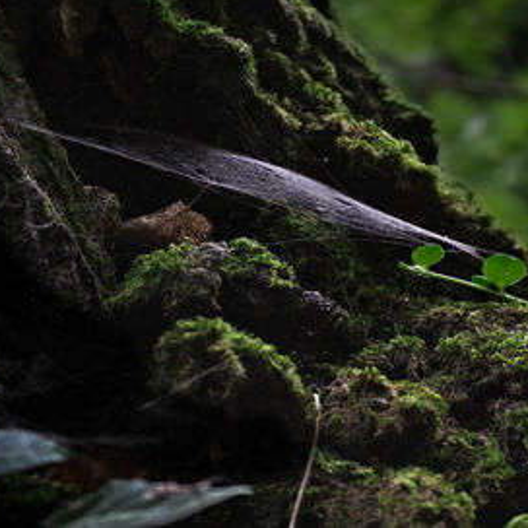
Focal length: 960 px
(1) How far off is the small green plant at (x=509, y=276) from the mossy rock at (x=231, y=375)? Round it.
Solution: 16 centimeters.
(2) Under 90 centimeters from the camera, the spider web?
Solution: Yes.
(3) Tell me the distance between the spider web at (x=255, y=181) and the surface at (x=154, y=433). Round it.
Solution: 15 centimeters.
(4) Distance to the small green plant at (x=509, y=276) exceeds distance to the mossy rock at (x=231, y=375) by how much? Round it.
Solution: 9 centimeters.
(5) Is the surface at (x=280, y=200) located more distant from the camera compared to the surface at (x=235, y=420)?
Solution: Yes.
